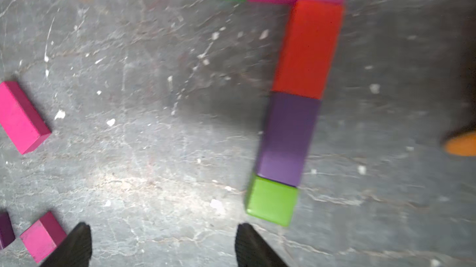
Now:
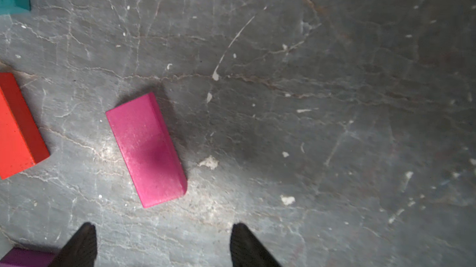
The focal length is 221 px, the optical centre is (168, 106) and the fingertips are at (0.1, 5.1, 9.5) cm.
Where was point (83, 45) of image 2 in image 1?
out of view
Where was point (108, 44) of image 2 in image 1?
out of view
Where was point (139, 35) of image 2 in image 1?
[0, 50]
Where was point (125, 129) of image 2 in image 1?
out of view
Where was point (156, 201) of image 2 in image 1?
[28, 148]
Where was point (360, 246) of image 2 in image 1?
[163, 137]
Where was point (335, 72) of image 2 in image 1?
[106, 32]
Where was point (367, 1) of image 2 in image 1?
out of view
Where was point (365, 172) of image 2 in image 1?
[146, 86]
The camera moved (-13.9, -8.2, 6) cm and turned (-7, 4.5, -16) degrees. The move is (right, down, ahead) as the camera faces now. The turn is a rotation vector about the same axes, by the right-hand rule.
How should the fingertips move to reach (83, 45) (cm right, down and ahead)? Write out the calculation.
Match in image 1: out of view, so can't triangulate
Depth by eye ≈ 14.0 cm
Right of the camera ≈ -5.4 cm
Down from the camera ≈ -3.6 cm
From the fingertips = (right, down, depth) - fingertips = (-5.4, -3.6, 14.0) - (0.1, 5.1, 9.5) = (-5.5, -8.7, 4.5) cm
Would the fingertips close on that exact spot? no
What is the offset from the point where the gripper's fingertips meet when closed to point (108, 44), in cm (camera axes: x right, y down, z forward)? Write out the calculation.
Match in image 1: out of view, so can't triangulate
Depth by eye ≈ 13.8 cm
Right of the camera ≈ -3.7 cm
Down from the camera ≈ -3.6 cm
From the fingertips = (right, down, depth) - fingertips = (-3.7, -3.6, 13.8) - (0.1, 5.1, 9.5) = (-3.8, -8.7, 4.3) cm
Would the fingertips close on that exact spot? no
